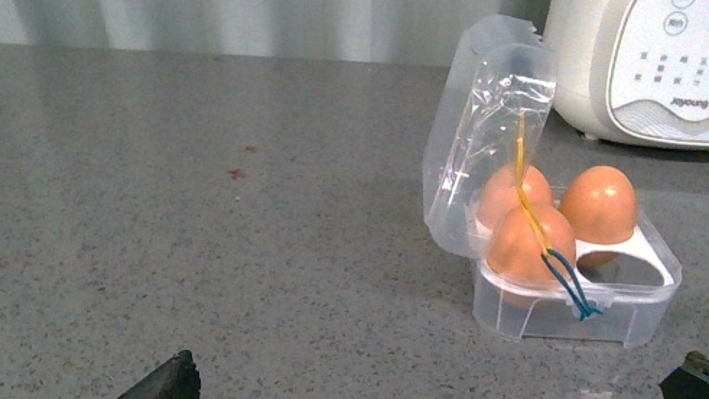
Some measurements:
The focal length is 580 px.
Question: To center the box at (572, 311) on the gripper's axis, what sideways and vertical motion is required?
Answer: right 8.0 cm, then down 8.8 cm

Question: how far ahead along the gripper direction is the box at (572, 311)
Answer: about 14.0 cm

